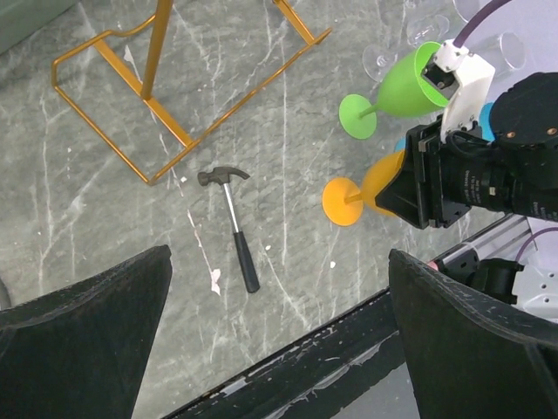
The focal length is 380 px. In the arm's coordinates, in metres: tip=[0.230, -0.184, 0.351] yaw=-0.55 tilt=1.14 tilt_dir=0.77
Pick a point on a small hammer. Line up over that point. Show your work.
Small hammer: pixel (219, 176)
Where the gripper would land: (151, 271)
Offset right in the picture ≈ 0.070 m
Offset up in the picture ≈ 0.119 m
Picture right, in the arm's axes = (cos(yaw), sin(yaw)) = (cos(-0.55), sin(-0.55)) = (0.853, -0.523)
Picture up, in the arm's axes = (-sin(yaw), cos(yaw)) = (0.523, 0.853)
Move = offset right * picture right + offset up * picture up = 0.070 * (0.853, -0.523) + 0.119 * (0.523, 0.853) = (0.122, 0.065) m
Goal = tip + move = (0.230, -0.184) + (0.122, 0.065) = (0.352, -0.119) m
Length of the move = sqrt(0.122^2 + 0.065^2) = 0.138 m
Lined up to begin with (within 0.02 m)? 0.138 >= 0.02, so no
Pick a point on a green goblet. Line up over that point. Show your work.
Green goblet: pixel (409, 98)
Where the gripper would land: (151, 271)
Offset right in the picture ≈ 0.268 m
Offset up in the picture ≈ 0.217 m
Picture right, in the arm's axes = (cos(yaw), sin(yaw)) = (cos(-0.55), sin(-0.55)) = (0.853, -0.523)
Picture up, in the arm's axes = (-sin(yaw), cos(yaw)) = (0.523, 0.853)
Move = offset right * picture right + offset up * picture up = 0.268 * (0.853, -0.523) + 0.217 * (0.523, 0.853) = (0.342, 0.045) m
Goal = tip + move = (0.230, -0.184) + (0.342, 0.045) = (0.572, -0.139) m
Length of the move = sqrt(0.342^2 + 0.045^2) = 0.345 m
Lined up to begin with (within 0.02 m)? 0.345 >= 0.02, so no
